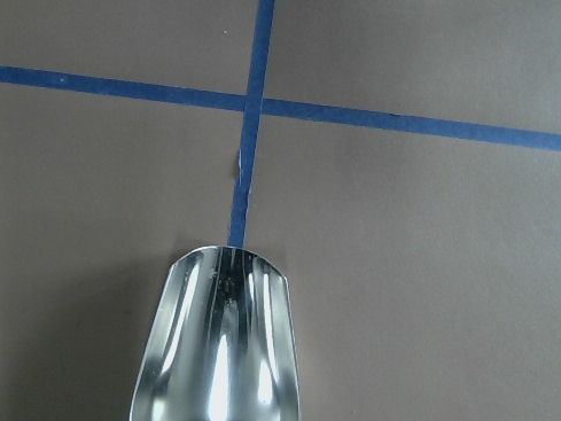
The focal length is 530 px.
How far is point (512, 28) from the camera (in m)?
0.326
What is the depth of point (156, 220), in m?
0.334
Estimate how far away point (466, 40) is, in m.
0.326
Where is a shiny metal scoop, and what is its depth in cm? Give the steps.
Location: (217, 399)
Opposite edges: (137, 380), (297, 380)
Span in pixels = 297 - 137 = 160 px
Physical span ≈ 9.5 cm
Depth = focal length × physical span / span in pixels = 530 × 9.5 / 160 = 31.5 cm
